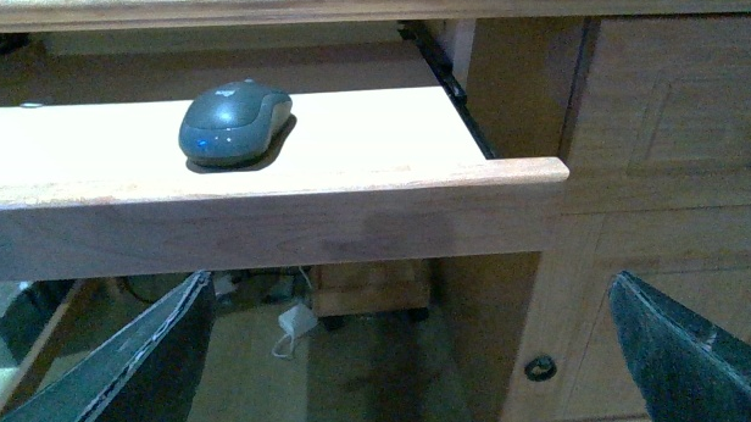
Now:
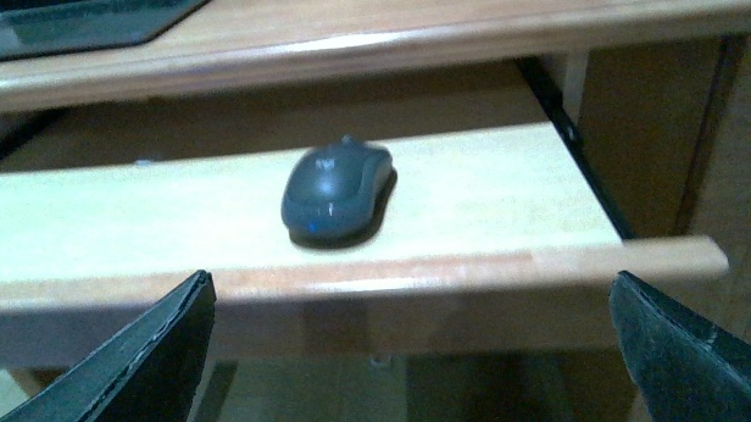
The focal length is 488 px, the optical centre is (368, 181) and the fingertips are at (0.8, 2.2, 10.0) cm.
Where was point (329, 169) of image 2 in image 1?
[229, 98]
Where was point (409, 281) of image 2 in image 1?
[299, 188]
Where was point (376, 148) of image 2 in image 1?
[276, 89]
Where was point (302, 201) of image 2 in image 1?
[200, 126]
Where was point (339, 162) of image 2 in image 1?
[239, 93]
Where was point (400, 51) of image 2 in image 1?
[304, 5]
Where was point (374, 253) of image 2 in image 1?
[269, 172]
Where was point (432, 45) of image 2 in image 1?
[333, 1]
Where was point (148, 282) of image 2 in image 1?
[39, 188]
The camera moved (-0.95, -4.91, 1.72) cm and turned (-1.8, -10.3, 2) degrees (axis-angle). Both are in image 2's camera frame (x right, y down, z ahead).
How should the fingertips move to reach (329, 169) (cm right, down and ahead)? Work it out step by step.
Same point in image 1: (229, 98)
Lens distortion: small
Without the rotation = (229, 98) rotated by (1.8, 10.3, -2) degrees = (317, 88)
Parallax in y = 88 − 169 = -81 px
Pixels from centre = 88 − 181 = -93 px
Depth = (focal length × move down − pixels from centre × move ahead) / parallax = (488 × (-4.91) − (-93) × 1.72) / (-81) = (-2396.08 − (-159.96)) / (-81) = -2236.12 / (-81) = 27.6 cm
Right of the camera = (x − centre x) × depth / focal length = (329 − 368) × 27.6 / 488 = -2.2 cm
Down from the camera = (y − centre y) × depth / focal length = (169 − 181) × 27.6 / 488 = -0.7 cm
From the fingertips = (right, down, depth) − fingertips = (-2.2, -0.7, 27.6) − (0.8, 2.2, 10.0) = (-3.0, -2.9, 17.6) cm
Would the fingertips close on that exact spot? no
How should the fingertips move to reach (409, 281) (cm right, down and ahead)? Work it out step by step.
Same point in image 1: (299, 188)
Lens distortion: small
Without the rotation = (299, 188) rotated by (1.8, 10.3, -2) degrees = (387, 173)
Parallax in y = 173 − 281 = -108 px
Pixels from centre = 173 − 181 = -8 px
Depth = (focal length × move down − pixels from centre × move ahead) / parallax = (488 × (-4.91) − (-8) × 1.72) / (-108) = (-2396.08 − (-13.76)) / (-108) = -2382.32 / (-108) = 22.1 cm
Right of the camera = (x − centre x) × depth / focal length = (409 − 368) × 22.1 / 488 = 1.9 cm
Down from the camera = (y − centre y) × depth / focal length = (281 − 181) × 22.1 / 488 = 4.5 cm
From the fingertips = (right, down, depth) − fingertips = (1.9, 4.5, 22.1) − (0.8, 2.2, 10.0) = (1.1, 2.3, 12.1) cm
Would the fingertips close on that exact spot? no
